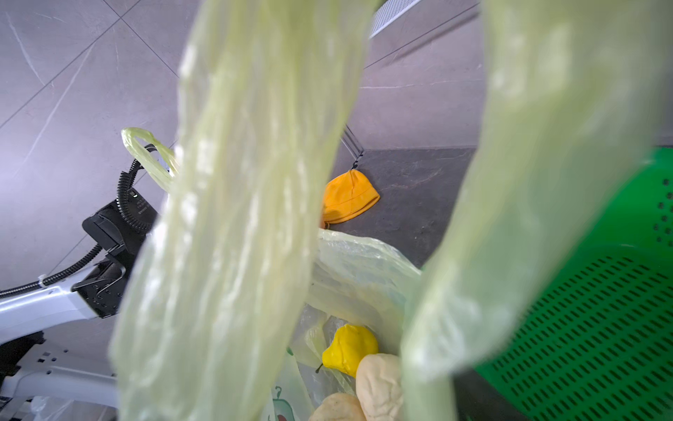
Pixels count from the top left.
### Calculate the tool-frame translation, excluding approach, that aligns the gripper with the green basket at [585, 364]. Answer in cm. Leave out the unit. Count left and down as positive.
(-23.6, 12.5)

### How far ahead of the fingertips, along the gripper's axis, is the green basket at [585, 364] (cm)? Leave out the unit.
7.3

